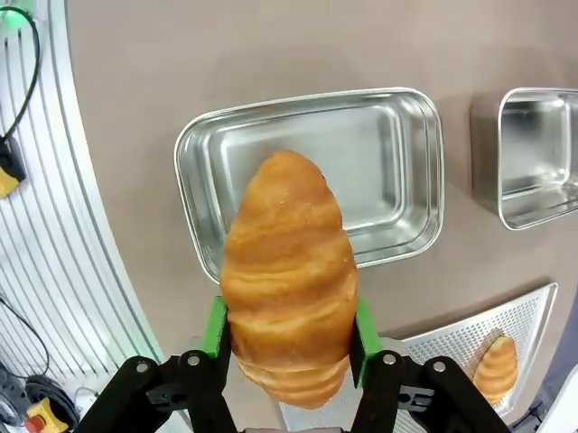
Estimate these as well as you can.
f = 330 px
- So how far away from us is the bread at (289, 262) in this picture in cm?
- Looks like 11.2cm.
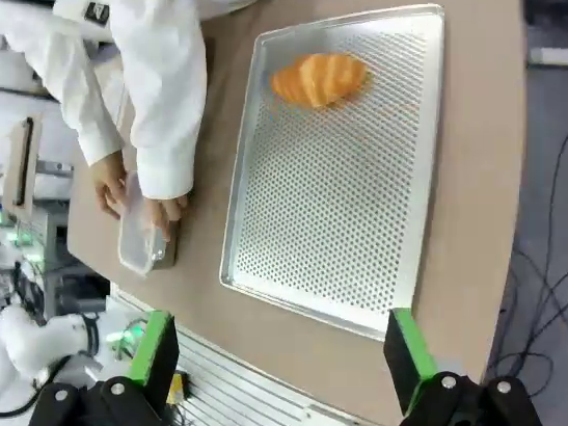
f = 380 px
- So how far away from us is the tray at (341, 205) in this picture in cm?
- Looks like 46.6cm.
